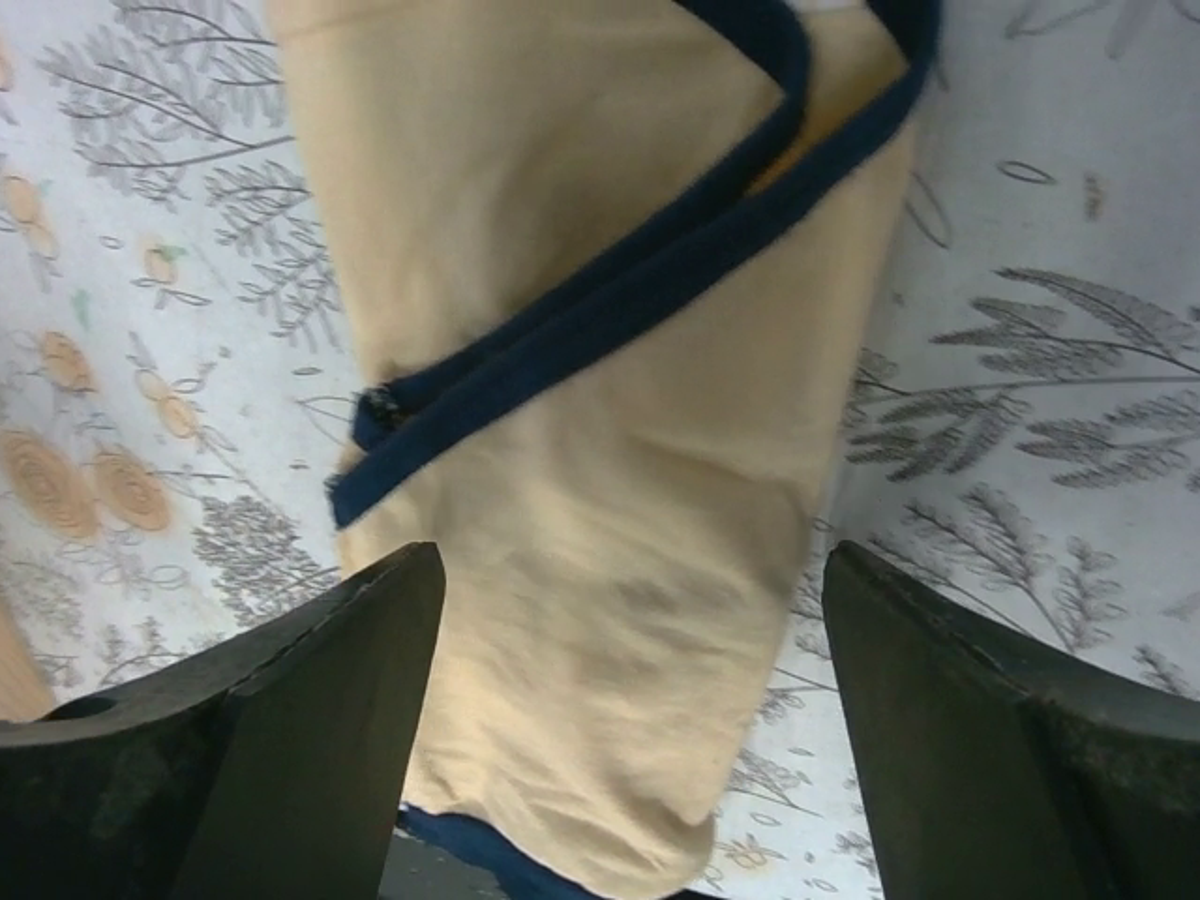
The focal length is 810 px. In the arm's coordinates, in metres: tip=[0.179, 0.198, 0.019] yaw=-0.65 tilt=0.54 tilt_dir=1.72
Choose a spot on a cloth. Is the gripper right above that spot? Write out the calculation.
Cloth: pixel (612, 514)
Going straight down, the gripper lands at: (629, 559)
Offset right in the image ~ 0.000 m
Offset up in the image ~ 0.014 m
Image right, in the arm's axes = (cos(yaw), sin(yaw)) = (cos(-0.65), sin(-0.65)) = (0.796, -0.605)
Image up, in the arm's axes = (-sin(yaw), cos(yaw)) = (0.605, 0.796)
Move = offset right * image right + offset up * image up = 0.000 * (0.796, -0.605) + 0.014 * (0.605, 0.796) = (0.008, 0.011) m
New position = tip + move = (0.179, 0.198) + (0.008, 0.011) = (0.187, 0.209) m
Length of the move = sqrt(0.008**2 + 0.011**2) = 0.014 m
Lined up (within 0.02 m)? 0.014 < 0.02, so yes
